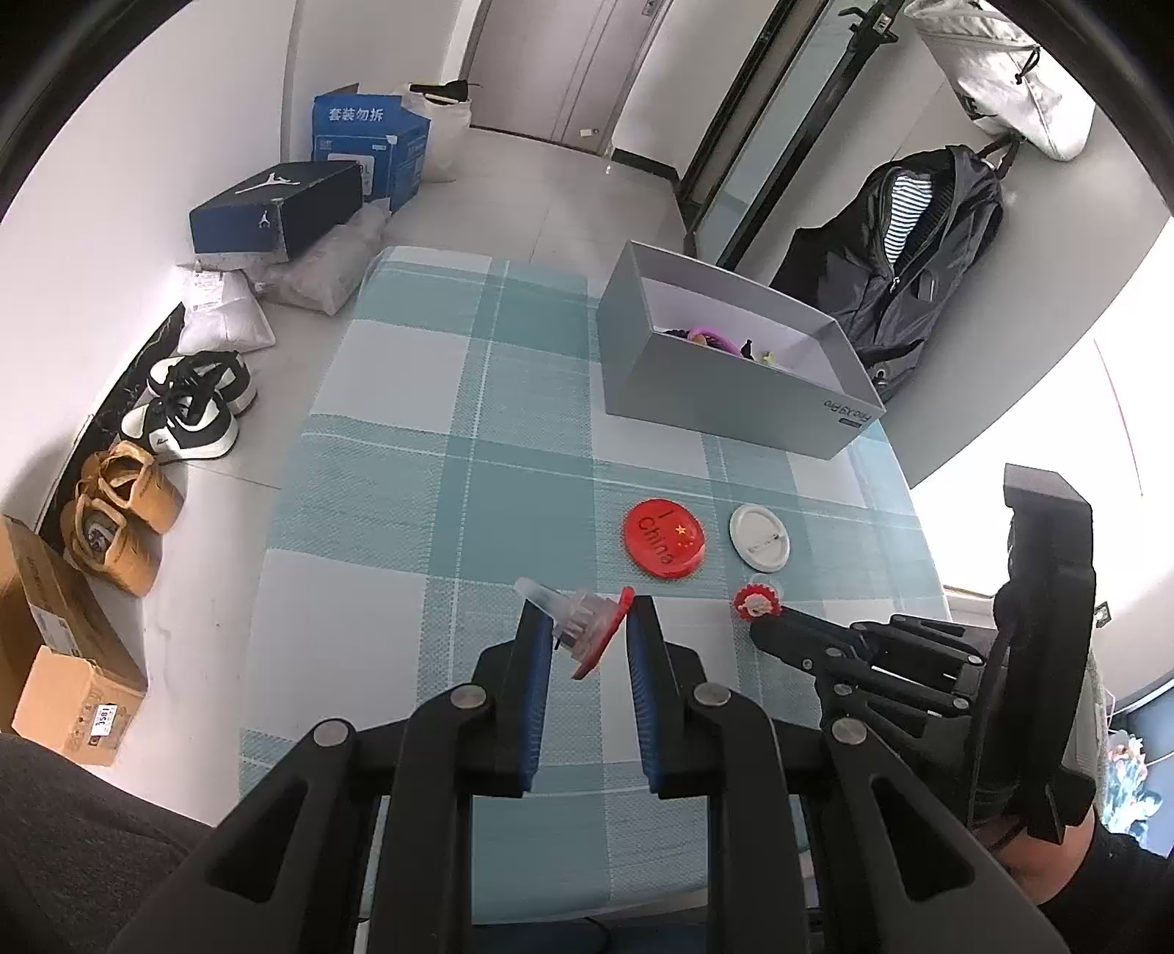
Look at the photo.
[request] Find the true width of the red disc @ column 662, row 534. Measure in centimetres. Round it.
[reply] 4 centimetres
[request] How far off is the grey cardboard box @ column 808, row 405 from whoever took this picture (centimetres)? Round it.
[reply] 25 centimetres
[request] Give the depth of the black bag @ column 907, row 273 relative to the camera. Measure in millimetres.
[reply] 392 millimetres
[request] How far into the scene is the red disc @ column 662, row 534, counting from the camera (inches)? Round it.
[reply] 9 inches
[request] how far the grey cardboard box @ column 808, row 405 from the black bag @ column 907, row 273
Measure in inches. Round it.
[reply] 14 inches
